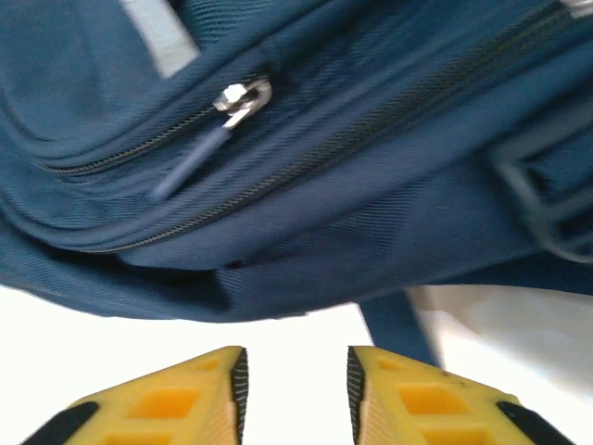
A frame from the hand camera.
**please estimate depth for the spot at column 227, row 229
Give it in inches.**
Its depth is about 4.1in.

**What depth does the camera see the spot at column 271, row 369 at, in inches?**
The spot at column 271, row 369 sits about 7.7in away.

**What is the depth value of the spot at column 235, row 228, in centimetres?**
The spot at column 235, row 228 sits about 10.4cm away.

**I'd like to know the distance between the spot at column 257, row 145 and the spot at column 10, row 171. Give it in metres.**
0.080m or so.

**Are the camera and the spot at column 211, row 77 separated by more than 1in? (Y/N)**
Y

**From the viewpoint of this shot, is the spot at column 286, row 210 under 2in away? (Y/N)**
N

